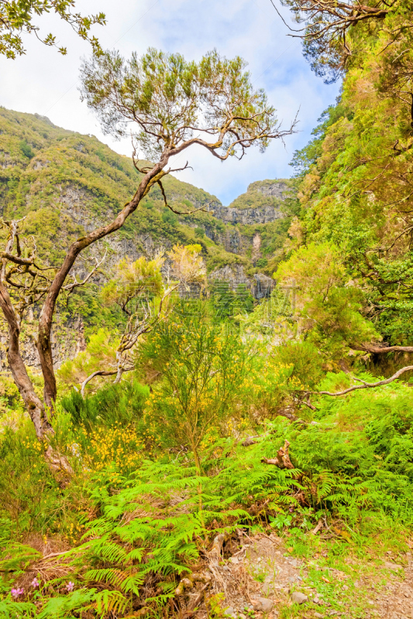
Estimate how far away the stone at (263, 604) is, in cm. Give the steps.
Edges: (255, 600), (273, 605)
Physical span: about 9.7 cm
Apparent span = sqrt((273 - 255)^2 + (605 - 600)^2) = 19 px
Focal length: about 270 px
Depth = focal length * physical span / apparent span = 270 * 9.7 / 19 = 137.8 cm
